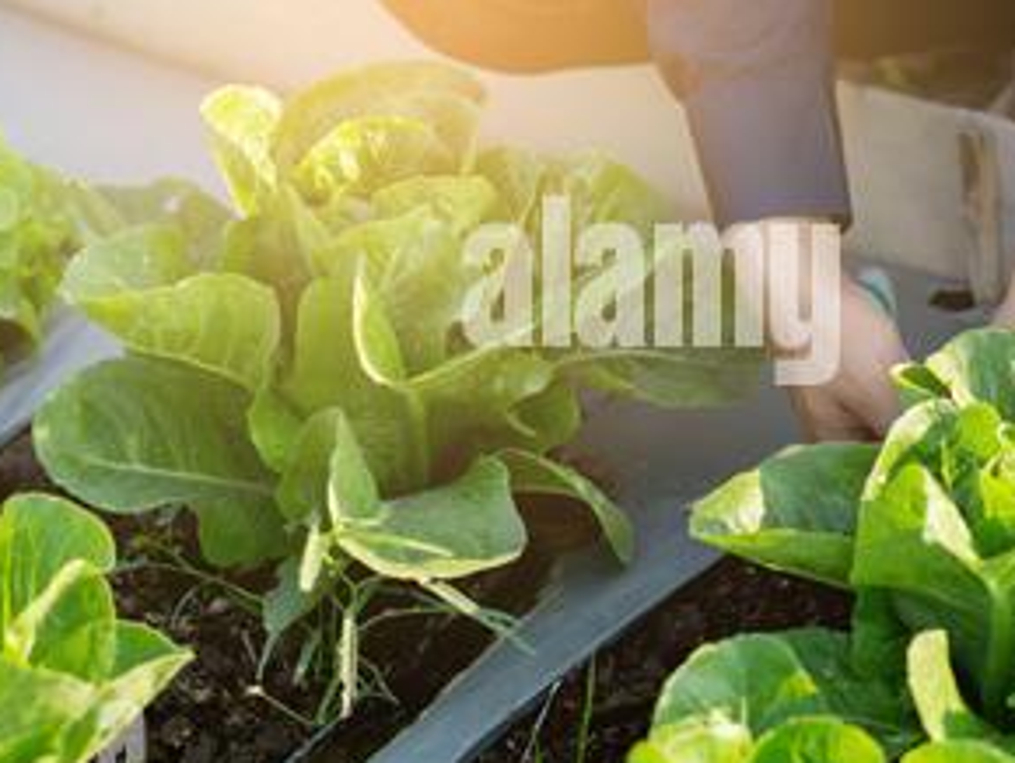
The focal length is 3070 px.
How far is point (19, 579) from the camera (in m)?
1.151
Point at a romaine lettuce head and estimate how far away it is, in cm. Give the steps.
Pixel: (351, 344)
Edge pixels: (36, 428), (645, 274)
Span in pixels = √((645 - 36)² + (428 - 274)²) = 628 px
Physical span ≈ 27.0 cm
Depth = focal length × physical span / span in pixels = 3070 × 27.0 / 628 = 132.0 cm
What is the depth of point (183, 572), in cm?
137.9
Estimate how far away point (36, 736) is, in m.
1.072
